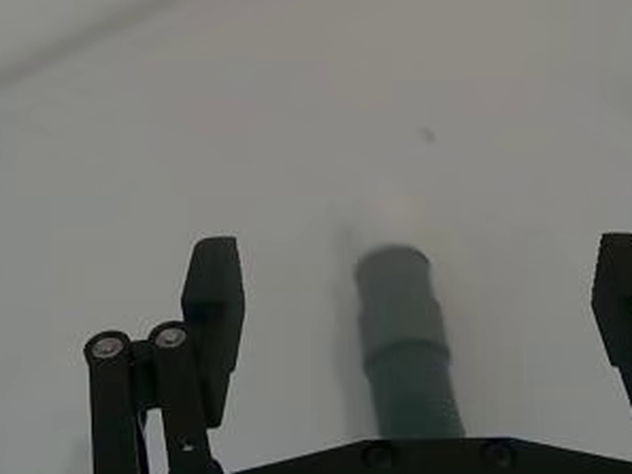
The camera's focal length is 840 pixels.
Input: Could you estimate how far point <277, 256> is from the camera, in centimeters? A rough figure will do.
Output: 32 cm.
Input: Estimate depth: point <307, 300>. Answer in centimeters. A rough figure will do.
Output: 31 cm.
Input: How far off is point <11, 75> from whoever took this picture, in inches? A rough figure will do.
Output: 16 in.
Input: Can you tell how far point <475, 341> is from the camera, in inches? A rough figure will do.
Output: 11 in.
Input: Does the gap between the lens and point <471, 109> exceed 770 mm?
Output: No.
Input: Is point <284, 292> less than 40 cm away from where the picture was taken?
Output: Yes.
